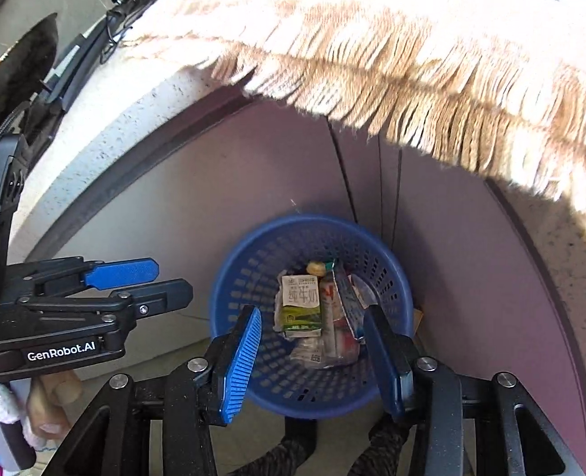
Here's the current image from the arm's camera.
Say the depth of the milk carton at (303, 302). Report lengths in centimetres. 45.5 centimetres
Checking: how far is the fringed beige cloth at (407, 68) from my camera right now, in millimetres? 82 millimetres
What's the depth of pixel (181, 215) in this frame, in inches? 11.4 inches
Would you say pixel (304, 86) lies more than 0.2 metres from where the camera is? No
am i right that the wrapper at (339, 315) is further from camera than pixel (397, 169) Yes
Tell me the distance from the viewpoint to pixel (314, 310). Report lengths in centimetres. 44.7 centimetres
